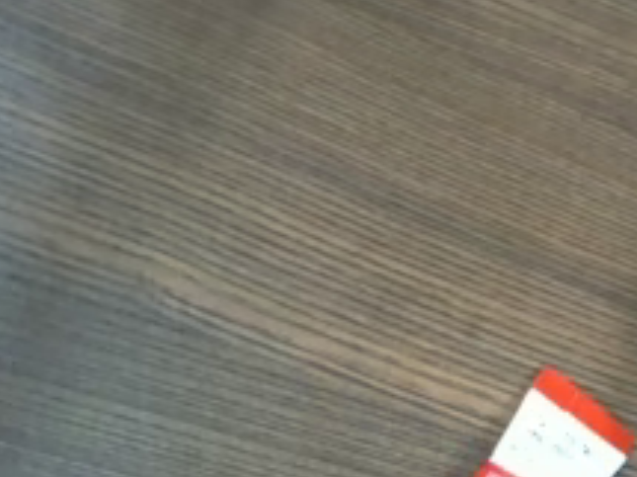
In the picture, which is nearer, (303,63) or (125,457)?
(125,457)

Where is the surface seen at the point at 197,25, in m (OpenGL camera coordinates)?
(-0.032, 0.058, -0.277)

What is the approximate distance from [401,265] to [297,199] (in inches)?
1.32

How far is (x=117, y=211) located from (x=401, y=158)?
0.078m

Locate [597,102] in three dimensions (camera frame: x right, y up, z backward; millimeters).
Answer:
(84, 42, -285)

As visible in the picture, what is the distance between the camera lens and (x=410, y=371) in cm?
26.5

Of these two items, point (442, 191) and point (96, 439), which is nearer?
point (96, 439)

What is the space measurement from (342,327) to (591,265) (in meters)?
0.076

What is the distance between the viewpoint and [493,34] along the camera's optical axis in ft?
0.938

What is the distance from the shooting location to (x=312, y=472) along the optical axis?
25.8cm

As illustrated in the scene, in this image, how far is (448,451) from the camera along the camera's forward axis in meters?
0.262

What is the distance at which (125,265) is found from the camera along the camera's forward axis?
264 mm

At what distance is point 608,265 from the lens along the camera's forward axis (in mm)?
276

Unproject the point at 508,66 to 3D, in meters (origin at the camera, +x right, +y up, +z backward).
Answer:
(0.057, 0.051, -0.284)

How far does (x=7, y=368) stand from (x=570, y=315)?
15.1 cm

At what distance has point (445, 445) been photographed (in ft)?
0.861

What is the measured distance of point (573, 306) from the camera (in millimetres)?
273

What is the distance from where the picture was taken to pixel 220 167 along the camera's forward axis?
0.888 feet

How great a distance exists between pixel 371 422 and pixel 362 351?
0.020 meters
